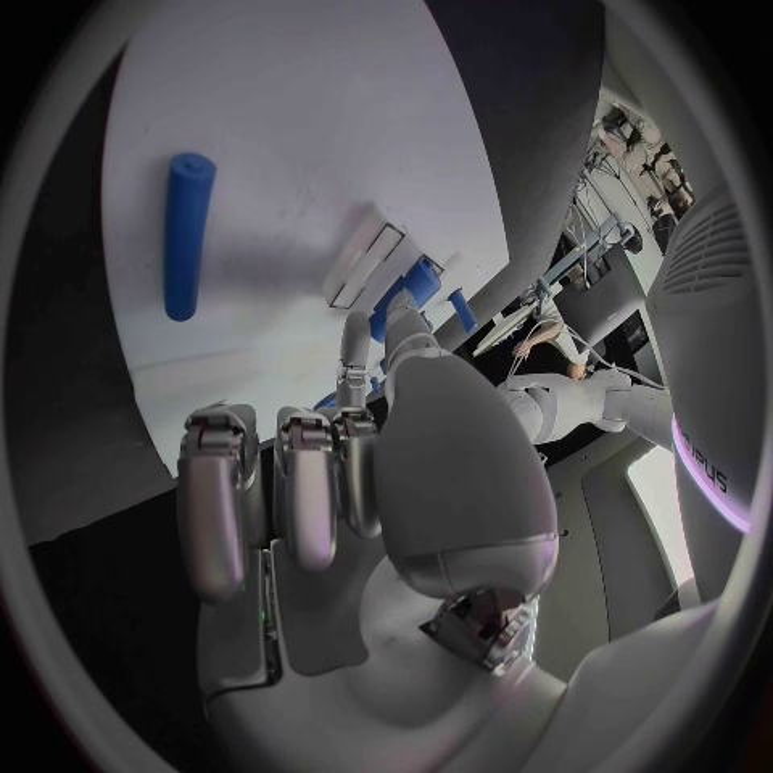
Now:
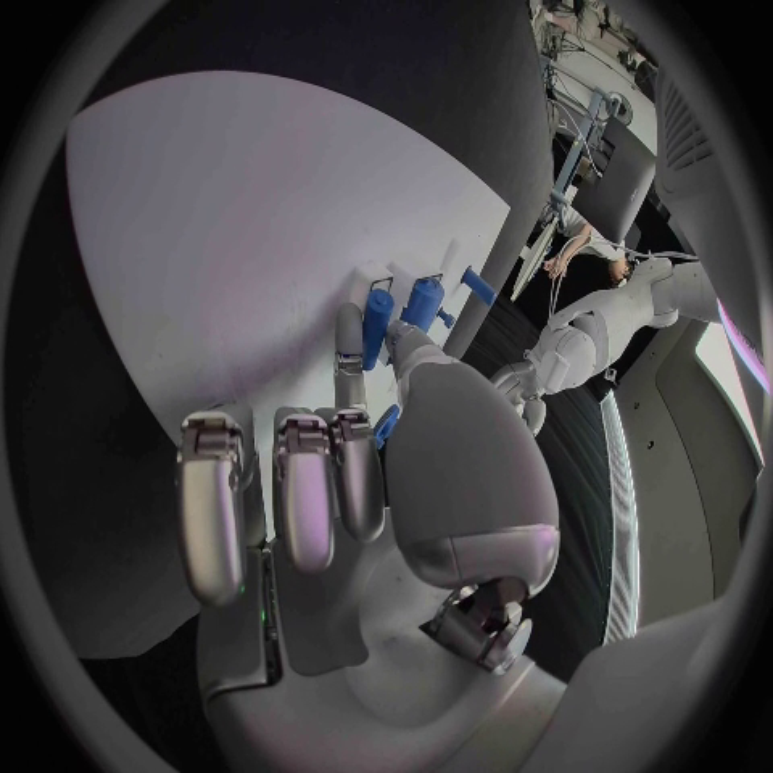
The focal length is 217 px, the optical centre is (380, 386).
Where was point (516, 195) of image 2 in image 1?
[517, 254]
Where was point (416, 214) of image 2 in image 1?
[442, 197]
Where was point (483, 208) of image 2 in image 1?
[491, 242]
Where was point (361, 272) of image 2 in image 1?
[378, 209]
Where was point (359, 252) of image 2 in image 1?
[384, 189]
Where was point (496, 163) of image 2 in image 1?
[517, 210]
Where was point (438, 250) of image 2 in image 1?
[443, 250]
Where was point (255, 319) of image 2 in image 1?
[258, 171]
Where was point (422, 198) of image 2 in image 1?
[453, 187]
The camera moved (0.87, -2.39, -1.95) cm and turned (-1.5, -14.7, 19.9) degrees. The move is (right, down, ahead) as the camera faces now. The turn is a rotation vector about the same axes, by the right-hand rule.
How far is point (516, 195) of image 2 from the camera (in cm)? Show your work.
In image 1: (517, 254)
Lens distortion: too large to triangulate
Depth ≈ 24.1 cm
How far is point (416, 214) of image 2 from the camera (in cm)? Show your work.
In image 1: (442, 197)
Lens distortion: too large to triangulate
Depth ≈ 12.4 cm
